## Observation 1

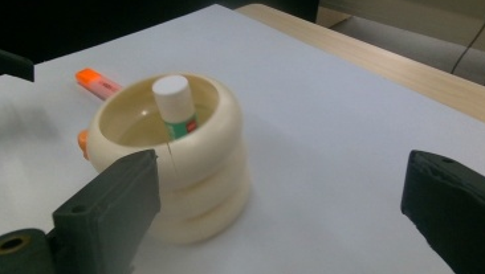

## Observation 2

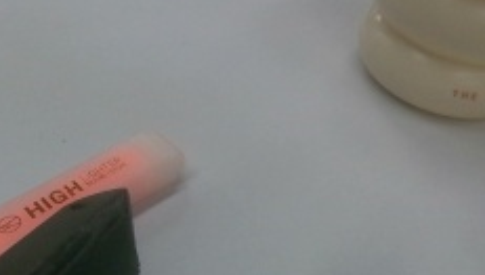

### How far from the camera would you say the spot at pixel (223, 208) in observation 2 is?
179 mm

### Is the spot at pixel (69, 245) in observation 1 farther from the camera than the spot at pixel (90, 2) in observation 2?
No

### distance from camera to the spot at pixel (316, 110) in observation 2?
227 mm

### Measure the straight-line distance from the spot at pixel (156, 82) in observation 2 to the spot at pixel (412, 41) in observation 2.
127 mm

